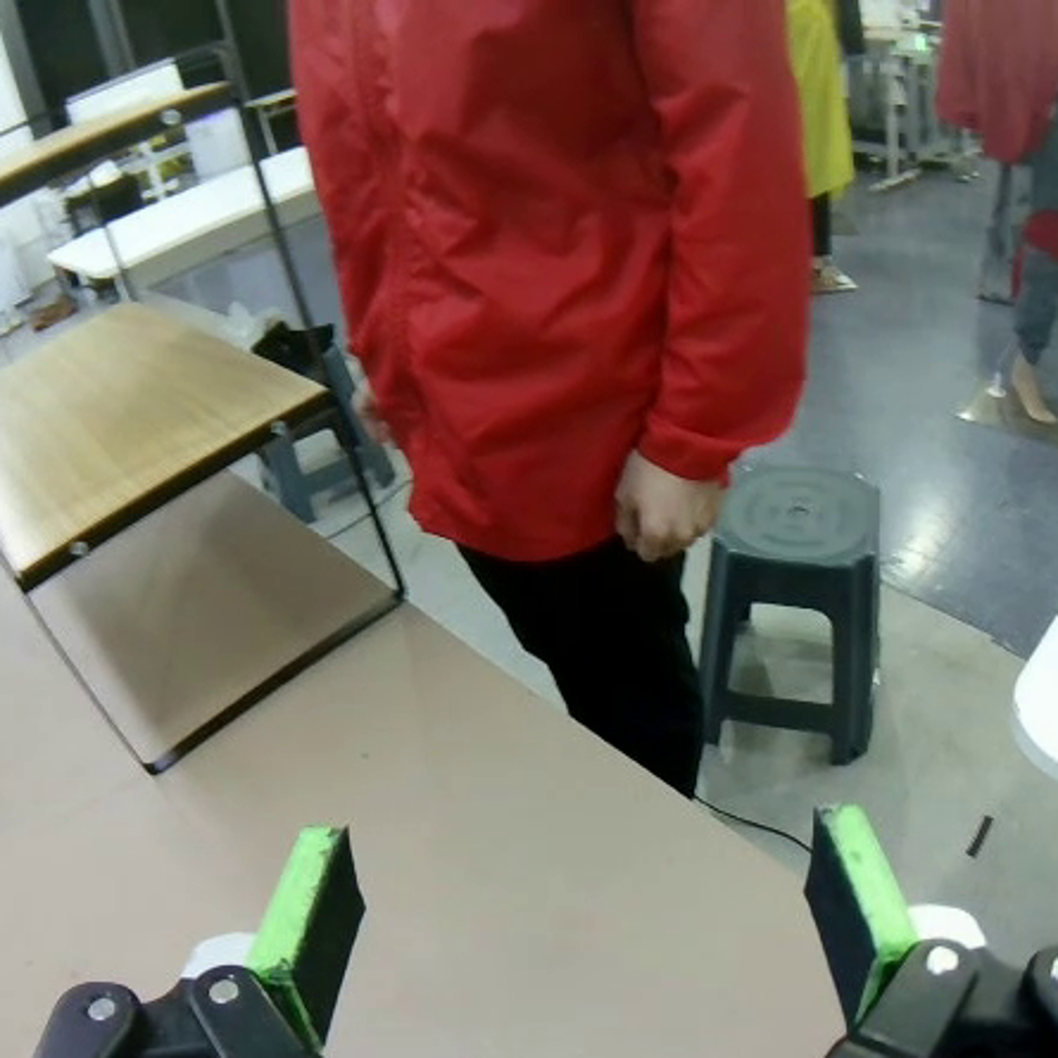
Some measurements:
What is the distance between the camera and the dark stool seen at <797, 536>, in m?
1.274m
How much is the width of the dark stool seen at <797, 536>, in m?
0.278m
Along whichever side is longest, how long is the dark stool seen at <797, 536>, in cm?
44.5cm
